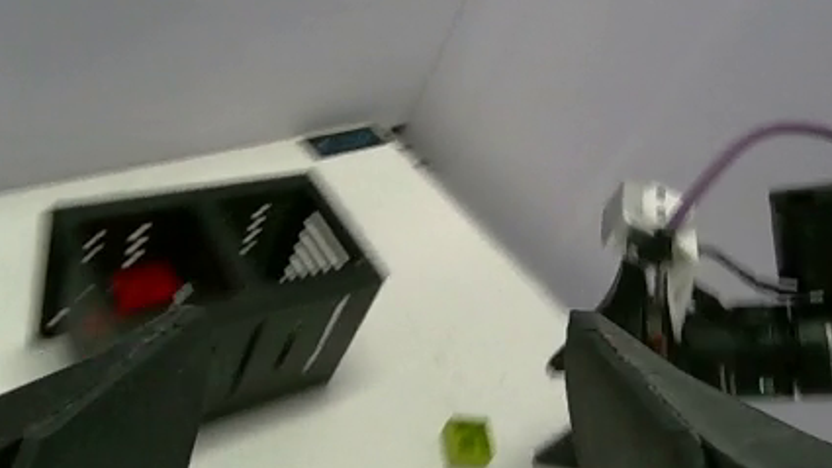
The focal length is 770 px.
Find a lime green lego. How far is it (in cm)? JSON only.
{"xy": [468, 439], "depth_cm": 59.7}
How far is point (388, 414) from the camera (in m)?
0.604
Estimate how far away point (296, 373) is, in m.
0.557
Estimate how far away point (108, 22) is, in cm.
56.2
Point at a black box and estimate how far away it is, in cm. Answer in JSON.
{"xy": [224, 239], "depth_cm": 48.6}
